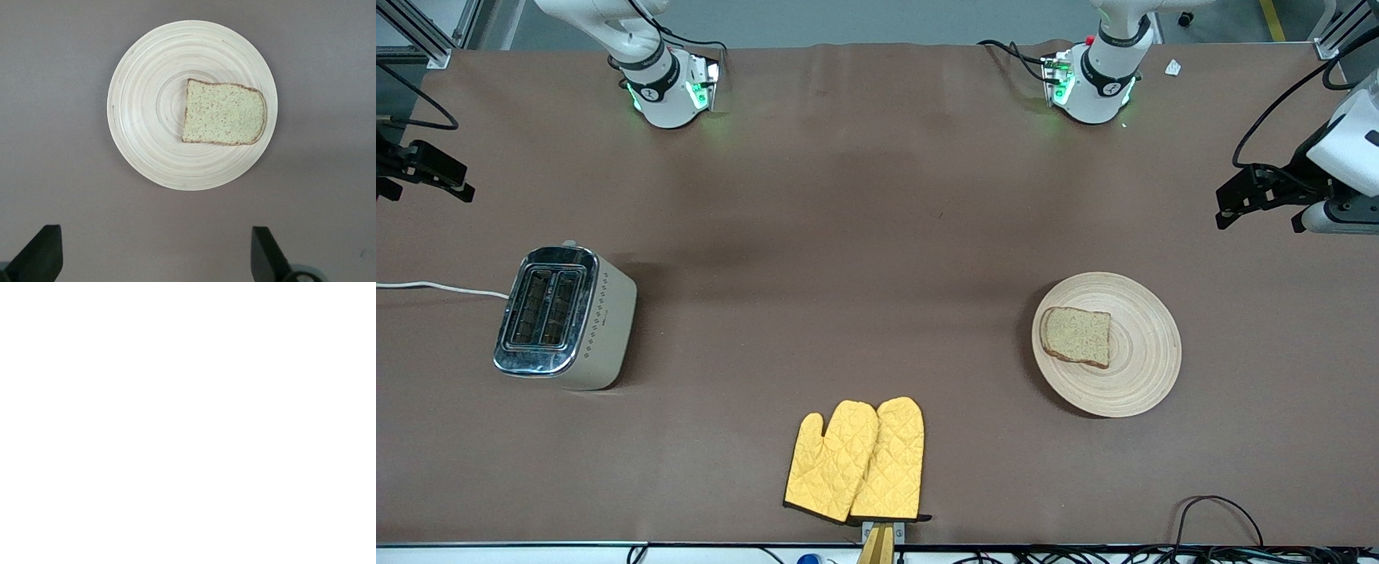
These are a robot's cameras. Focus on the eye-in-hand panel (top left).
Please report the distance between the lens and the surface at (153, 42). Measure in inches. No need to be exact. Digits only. 22
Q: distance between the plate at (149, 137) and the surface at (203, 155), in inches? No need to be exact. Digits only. 4
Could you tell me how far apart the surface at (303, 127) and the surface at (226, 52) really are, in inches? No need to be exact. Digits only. 8
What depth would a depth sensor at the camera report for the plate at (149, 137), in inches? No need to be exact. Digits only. 24
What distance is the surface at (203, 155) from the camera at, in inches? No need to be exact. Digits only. 24
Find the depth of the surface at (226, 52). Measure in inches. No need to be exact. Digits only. 22
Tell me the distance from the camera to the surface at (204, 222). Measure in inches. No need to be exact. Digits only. 25
